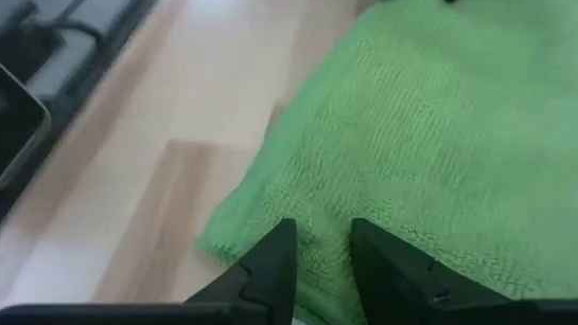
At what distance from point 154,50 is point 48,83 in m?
0.05

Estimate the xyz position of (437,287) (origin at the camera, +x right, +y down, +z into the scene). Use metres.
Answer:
(0.027, 0.023, 0.062)

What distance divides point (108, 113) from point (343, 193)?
0.395ft

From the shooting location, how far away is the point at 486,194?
0.387 feet

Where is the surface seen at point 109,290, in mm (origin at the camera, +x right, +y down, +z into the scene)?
(-61, 44, 115)

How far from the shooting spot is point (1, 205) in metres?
0.14

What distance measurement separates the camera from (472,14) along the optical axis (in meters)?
0.17

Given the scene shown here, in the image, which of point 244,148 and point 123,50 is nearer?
point 244,148

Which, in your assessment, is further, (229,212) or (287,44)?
(287,44)

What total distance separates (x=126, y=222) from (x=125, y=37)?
0.12 metres

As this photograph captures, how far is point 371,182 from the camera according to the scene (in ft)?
0.40

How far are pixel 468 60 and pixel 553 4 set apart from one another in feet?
0.19

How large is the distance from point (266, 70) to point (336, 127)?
58mm

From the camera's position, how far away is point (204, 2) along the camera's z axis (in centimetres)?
21.6

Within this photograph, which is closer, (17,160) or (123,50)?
(17,160)

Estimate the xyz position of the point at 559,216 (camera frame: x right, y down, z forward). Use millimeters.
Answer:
(90, 18, 112)

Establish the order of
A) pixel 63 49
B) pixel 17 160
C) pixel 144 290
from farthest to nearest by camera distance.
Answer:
pixel 63 49, pixel 17 160, pixel 144 290

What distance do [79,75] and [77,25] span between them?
2.9 centimetres

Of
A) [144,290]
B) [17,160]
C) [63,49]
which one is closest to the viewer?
[144,290]

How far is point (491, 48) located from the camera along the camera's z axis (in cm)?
15.6

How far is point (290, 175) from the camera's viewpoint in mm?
124

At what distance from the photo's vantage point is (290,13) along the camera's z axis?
0.654 ft

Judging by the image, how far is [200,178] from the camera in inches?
5.45
